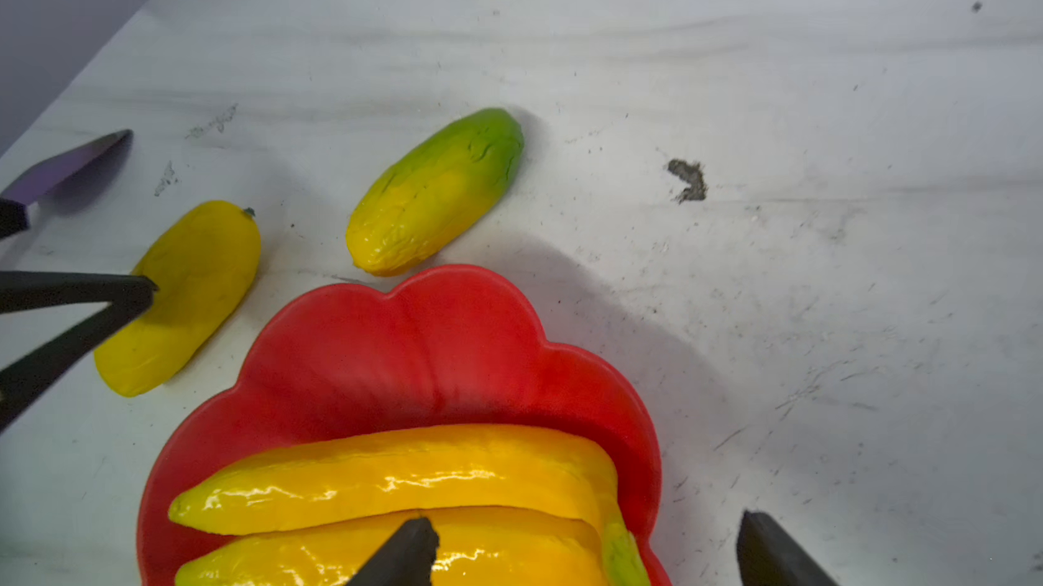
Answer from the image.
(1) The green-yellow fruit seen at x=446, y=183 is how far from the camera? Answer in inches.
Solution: 9.1
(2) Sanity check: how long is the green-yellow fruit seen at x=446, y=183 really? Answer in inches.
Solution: 4.7
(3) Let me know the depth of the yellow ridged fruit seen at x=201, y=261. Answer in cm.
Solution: 24.6
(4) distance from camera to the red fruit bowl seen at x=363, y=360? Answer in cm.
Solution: 23.0
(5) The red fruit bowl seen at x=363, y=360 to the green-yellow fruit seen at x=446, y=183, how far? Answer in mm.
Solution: 102
